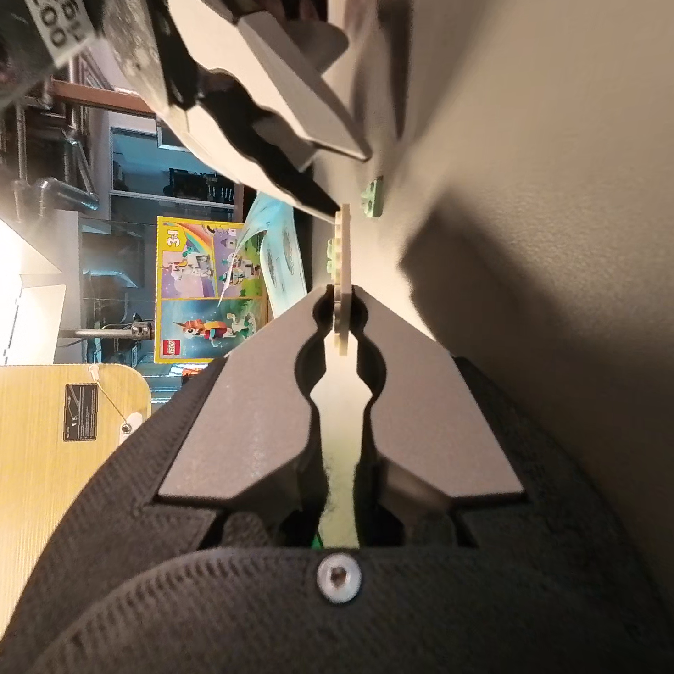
Of the surface at (79, 405) and the surface at (645, 382), the camera is farther from the surface at (79, 405).
Of the surface at (550, 294) and the surface at (332, 357), the camera is farther from the surface at (332, 357).
Of the surface at (53, 491) and the surface at (617, 497), the camera is farther from the surface at (53, 491).
Along the camera's viewing axis, the surface at (296, 137) is 0.193 m out.
The distance from the surface at (617, 497) to the surface at (296, 137) is 0.198 m.
